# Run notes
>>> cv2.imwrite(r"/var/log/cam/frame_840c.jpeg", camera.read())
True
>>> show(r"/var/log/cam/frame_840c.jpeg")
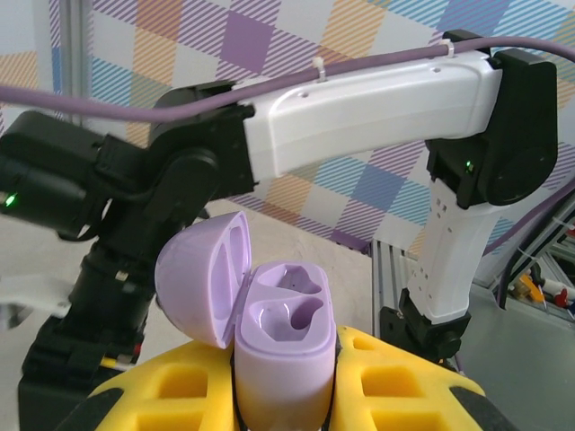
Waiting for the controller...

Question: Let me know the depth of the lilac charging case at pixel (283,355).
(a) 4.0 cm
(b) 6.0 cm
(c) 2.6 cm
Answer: (b) 6.0 cm

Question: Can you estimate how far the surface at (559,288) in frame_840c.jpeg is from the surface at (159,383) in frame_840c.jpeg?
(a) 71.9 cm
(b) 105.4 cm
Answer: (b) 105.4 cm

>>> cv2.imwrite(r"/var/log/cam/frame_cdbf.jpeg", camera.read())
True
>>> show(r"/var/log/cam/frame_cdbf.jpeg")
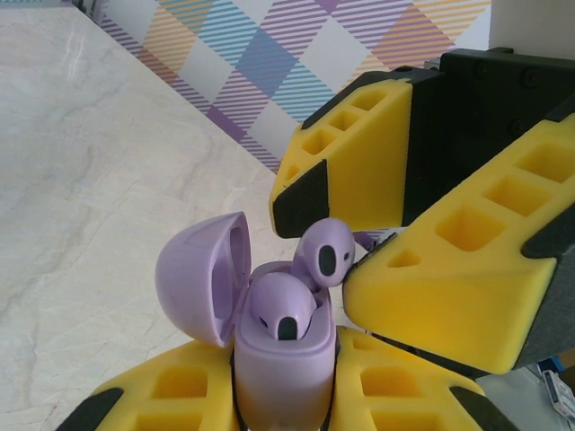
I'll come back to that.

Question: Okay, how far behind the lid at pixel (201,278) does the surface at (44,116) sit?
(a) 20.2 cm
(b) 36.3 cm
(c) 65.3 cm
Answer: (b) 36.3 cm

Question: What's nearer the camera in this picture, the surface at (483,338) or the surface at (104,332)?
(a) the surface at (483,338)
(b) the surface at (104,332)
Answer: (a) the surface at (483,338)

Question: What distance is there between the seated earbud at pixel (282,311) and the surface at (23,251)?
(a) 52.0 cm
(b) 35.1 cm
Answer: (b) 35.1 cm

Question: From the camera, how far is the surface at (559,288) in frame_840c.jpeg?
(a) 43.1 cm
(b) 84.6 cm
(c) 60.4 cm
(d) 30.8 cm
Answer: (b) 84.6 cm

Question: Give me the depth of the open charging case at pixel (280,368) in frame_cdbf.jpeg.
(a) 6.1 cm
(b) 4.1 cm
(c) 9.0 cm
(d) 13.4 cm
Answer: (a) 6.1 cm

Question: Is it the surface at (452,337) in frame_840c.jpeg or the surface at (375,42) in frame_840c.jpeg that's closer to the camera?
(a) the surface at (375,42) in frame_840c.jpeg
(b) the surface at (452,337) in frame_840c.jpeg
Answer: (b) the surface at (452,337) in frame_840c.jpeg

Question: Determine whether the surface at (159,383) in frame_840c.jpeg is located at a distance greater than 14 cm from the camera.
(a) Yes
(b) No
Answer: (b) No

